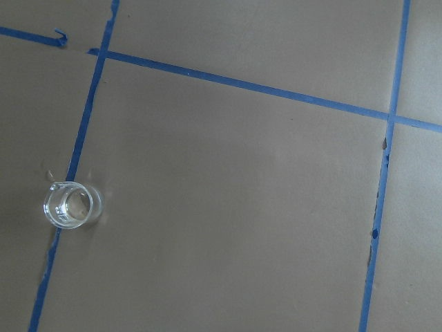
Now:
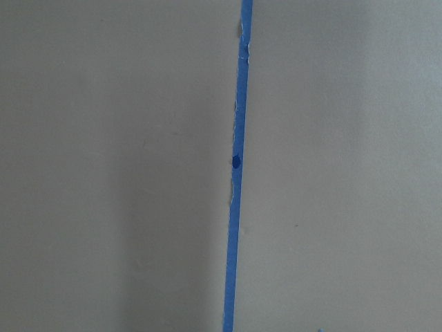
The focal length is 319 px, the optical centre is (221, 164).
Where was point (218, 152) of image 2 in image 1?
[363, 225]
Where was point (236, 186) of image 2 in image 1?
[373, 252]
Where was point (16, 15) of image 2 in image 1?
[227, 102]
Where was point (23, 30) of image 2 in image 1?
[231, 114]
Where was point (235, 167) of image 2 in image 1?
[374, 237]
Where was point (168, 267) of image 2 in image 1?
[318, 311]
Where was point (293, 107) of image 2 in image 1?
[414, 201]
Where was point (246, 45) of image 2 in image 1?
[388, 155]
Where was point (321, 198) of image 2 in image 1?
[428, 266]
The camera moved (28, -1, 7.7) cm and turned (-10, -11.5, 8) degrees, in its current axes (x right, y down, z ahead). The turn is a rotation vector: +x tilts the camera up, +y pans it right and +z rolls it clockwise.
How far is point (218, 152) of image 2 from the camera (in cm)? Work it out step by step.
Match in image 1: (363, 225)
Lens distortion: small
With the camera's turn undone = (363, 225) rotated by (10, 11.5, -8) degrees = (450, 145)
Disparity in x = 450 − 218 = 232 px
Pixels from centre = 450 − 221 = 229 px
Depth = (focal length × move right − pixels from centre × move ahead) ÷ disparity = (319 × 28 − 229 × 7.7) ÷ 232 = (8932 − 1763.3) ÷ 232 = 7168.7 ÷ 232 = 30.9 cm
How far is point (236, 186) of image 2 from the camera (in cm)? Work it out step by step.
Match in image 1: (373, 252)
Lens distortion: small
With the camera's turn undone = (373, 252) rotated by (10, 11.5, -8) degrees = (464, 173)
Disparity in x = 464 − 236 = 228 px
Pixels from centre = 464 − 221 = 243 px
Depth = (focal length × move right − pixels from centre × move ahead) ÷ disparity = (319 × 28 − 243 × 7.7) ÷ 228 = (8932 − 1871.1) ÷ 228 = 7060.9 ÷ 228 = 31.0 cm
